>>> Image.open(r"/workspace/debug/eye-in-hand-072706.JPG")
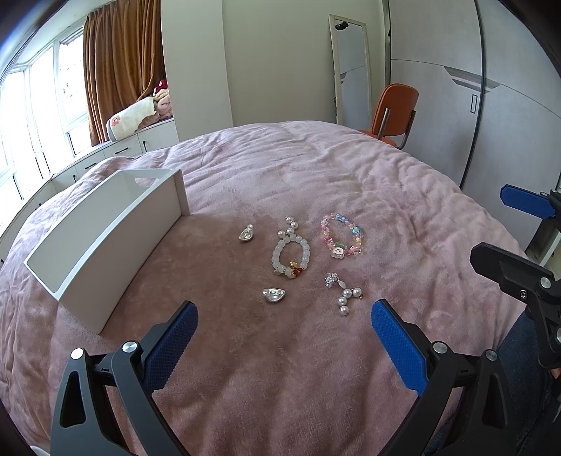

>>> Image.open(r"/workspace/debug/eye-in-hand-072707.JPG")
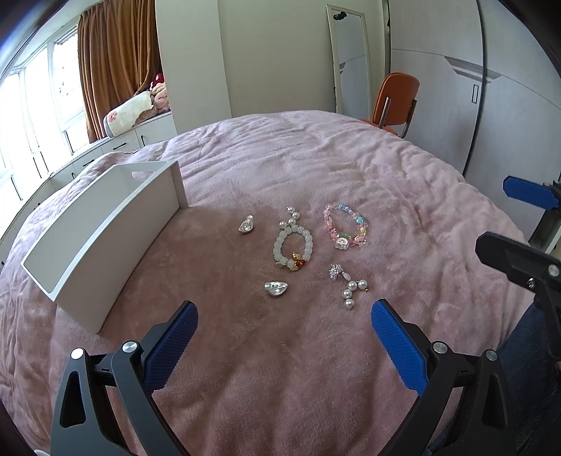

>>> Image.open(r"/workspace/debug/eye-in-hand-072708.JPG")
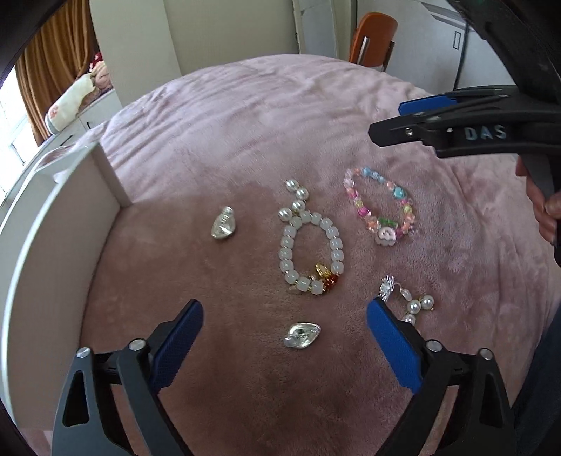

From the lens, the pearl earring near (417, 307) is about 13.9 cm away.
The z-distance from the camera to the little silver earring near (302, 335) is 14.2 cm.
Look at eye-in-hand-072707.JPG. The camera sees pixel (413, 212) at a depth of 31.4 cm.
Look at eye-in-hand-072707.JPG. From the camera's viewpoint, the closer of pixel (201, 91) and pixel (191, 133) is pixel (191, 133).
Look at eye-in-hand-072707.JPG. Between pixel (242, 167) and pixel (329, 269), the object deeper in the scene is pixel (242, 167).
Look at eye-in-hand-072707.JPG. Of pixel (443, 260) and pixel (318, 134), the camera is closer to pixel (443, 260).
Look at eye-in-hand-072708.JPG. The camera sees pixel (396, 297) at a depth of 14.9 cm.
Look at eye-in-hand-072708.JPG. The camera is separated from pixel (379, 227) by 17.7 cm.
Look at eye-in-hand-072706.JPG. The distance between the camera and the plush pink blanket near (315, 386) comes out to 18.2 cm.
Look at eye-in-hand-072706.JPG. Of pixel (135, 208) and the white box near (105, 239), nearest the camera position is the white box near (105, 239).
